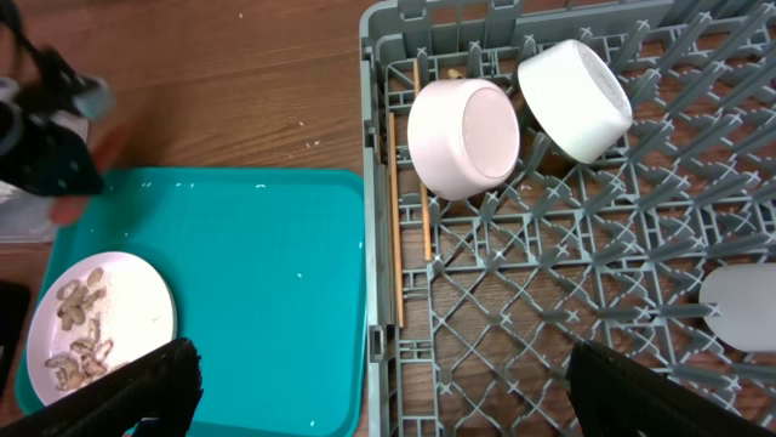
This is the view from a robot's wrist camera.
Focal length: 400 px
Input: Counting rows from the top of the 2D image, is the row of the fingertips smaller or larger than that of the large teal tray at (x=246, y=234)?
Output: larger
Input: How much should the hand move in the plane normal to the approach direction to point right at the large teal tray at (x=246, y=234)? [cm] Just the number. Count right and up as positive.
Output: [-16.8, -14.5]
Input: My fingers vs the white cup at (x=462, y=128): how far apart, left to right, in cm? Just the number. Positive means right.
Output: 6.4
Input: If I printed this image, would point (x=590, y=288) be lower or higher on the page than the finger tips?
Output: higher
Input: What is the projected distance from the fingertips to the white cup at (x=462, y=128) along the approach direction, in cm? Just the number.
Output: 26.0
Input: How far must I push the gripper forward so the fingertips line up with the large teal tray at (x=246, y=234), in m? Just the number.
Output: 0.348
